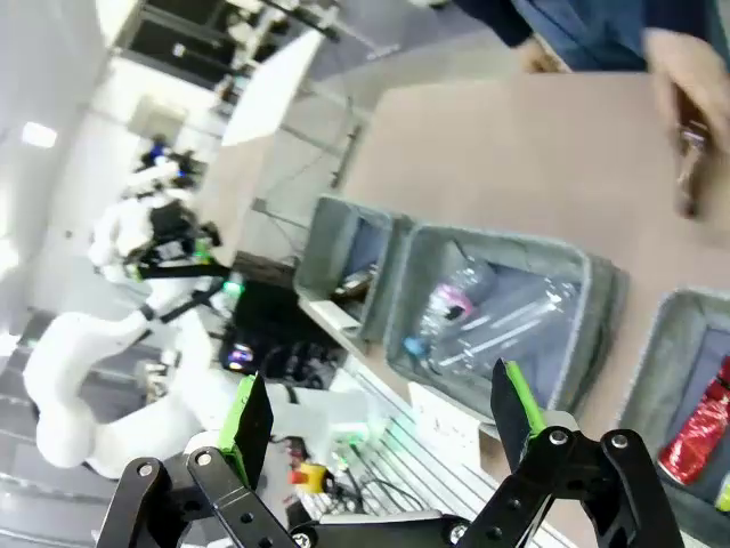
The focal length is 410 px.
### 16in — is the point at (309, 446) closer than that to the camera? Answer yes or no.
No

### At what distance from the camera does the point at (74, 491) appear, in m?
2.592m

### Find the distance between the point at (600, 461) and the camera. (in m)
0.086m

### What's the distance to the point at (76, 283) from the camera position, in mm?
4558mm

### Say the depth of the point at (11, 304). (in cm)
358.4cm

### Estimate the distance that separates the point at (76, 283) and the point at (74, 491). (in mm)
2982mm

